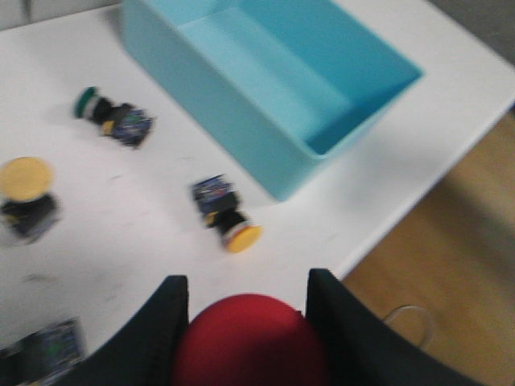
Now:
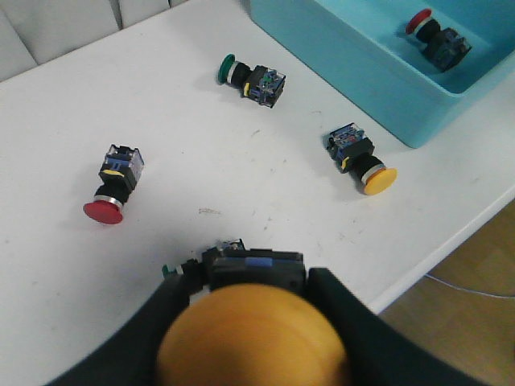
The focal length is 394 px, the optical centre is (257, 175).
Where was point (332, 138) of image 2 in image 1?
[198, 190]
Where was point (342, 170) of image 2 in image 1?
[207, 225]
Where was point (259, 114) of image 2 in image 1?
[121, 156]
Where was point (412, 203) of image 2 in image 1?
[276, 262]
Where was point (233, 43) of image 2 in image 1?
[98, 72]
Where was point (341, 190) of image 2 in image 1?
[204, 247]
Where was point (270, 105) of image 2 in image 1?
[136, 147]
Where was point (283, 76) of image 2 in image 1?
[153, 116]
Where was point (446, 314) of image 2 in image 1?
hidden
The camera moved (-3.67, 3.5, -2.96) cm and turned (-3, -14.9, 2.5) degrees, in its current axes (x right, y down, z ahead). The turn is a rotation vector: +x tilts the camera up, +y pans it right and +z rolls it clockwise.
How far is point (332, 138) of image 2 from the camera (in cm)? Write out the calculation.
Same point in image 1: (198, 190)
Lens distortion: small
Corrected for the turn = (198, 190) rotated by (3, 14.9, -2.5) degrees = (301, 170)
Disparity in y = 170 - 138 = 32 px
Pixels from centre = 170 - 175 = -5 px
Depth = (focal length * move down - pixels from centre * move ahead) / disparity = (394 * 3.5 - (-5) * (-2.96)) / 32 = (1379 - 14.8) / 32 = 1364.2 / 32 = 42.6 cm
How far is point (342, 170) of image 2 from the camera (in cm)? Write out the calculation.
Same point in image 1: (207, 225)
Lens distortion: small
Corrected for the turn = (207, 225) rotated by (3, 14.9, -2.5) degrees = (312, 204)
Disparity in y = 204 - 170 = 34 px
Pixels from centre = 204 - 175 = 29 px
Depth = (focal length * move down - pixels from centre * move ahead) / disparity = (394 * 3.5 - 29 * (-2.96)) / 34 = (1379 - (-85.84)) / 34 = 1464.84 / 34 = 43.1 cm
